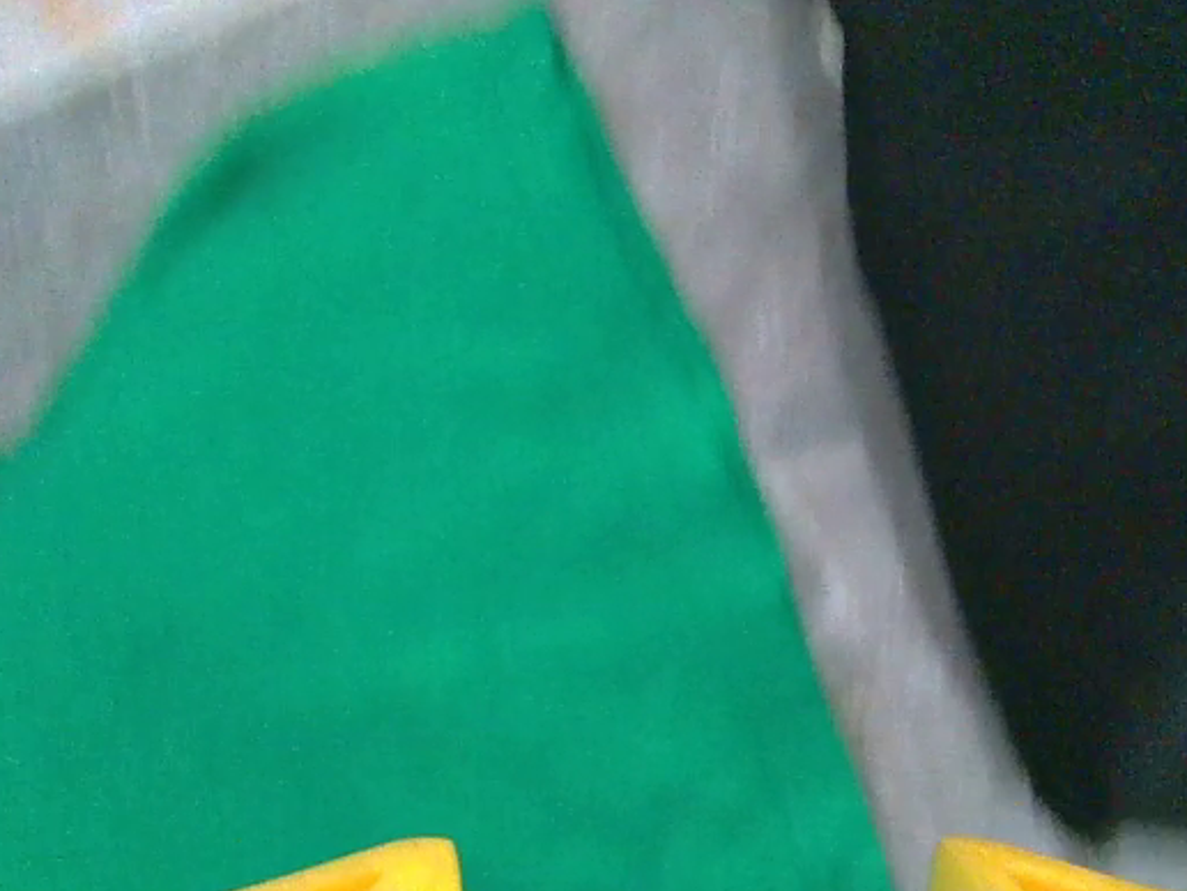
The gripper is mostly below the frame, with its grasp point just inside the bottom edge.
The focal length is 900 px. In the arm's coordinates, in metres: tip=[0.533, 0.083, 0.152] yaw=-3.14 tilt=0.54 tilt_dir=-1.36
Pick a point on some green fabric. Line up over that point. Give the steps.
Green fabric: at (373, 542)
Going straight down, the gripper lands at: (756, 724)
Gap right in the picture ≈ -0.096 m
Gap up in the picture ≈ 0.044 m
Picture right, in the arm's axes = (cos(yaw), sin(yaw)) = (cos(-3.14), sin(-3.14)) = (-1.000, -0.002)
Picture up, in the arm's axes = (-sin(yaw), cos(yaw)) = (0.002, -1.000)
Move = gap right × picture right + gap up × picture up = -0.096 × (-1.000, -0.002) + 0.044 × (0.002, -1.000) = (0.096, -0.044) m
New position = tip + move = (0.533, 0.083) + (0.096, -0.044) = (0.629, 0.039) m
Distance to move = √(0.096² + (-0.044)²) = 0.106 m
Lined up to begin with (within 0.02 m)? 0.106 ≥ 0.02, so no
